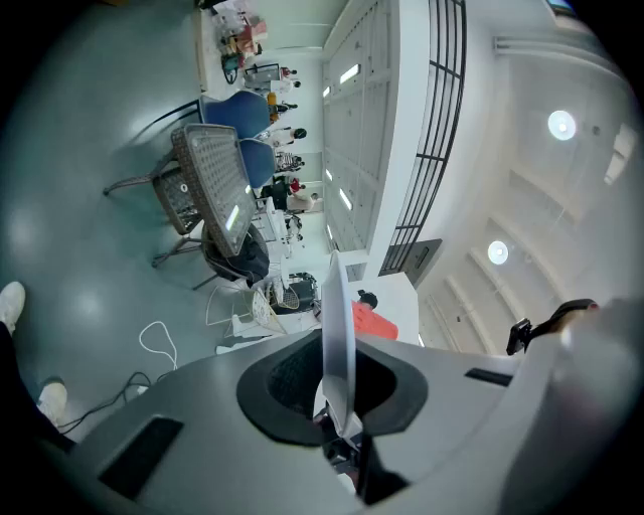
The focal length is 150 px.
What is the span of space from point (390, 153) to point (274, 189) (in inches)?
110.21

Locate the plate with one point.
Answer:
(337, 323)

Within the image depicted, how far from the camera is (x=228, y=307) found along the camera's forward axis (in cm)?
149.8

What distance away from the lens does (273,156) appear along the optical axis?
1220 millimetres

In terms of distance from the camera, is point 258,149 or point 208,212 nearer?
point 208,212

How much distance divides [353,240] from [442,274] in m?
3.589

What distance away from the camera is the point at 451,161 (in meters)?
2.213

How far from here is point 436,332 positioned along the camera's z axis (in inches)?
208.63

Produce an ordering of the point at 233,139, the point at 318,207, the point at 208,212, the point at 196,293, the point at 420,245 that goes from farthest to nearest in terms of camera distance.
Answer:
the point at 318,207, the point at 420,245, the point at 196,293, the point at 233,139, the point at 208,212

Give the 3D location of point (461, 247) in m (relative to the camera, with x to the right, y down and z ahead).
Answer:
(4.432, -0.233, 3.943)

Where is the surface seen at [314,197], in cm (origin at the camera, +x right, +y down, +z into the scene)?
(-27.5, -159.7, 405.4)

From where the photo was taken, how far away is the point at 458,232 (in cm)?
348.3

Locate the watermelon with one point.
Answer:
[376,323]

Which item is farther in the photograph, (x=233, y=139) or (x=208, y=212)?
(x=233, y=139)

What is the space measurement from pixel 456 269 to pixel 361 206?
4427mm

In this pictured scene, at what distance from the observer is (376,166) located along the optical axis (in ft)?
8.893

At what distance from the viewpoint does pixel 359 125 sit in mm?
2896

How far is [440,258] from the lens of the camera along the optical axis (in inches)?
160.85

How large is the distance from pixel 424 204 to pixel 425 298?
199.96 inches
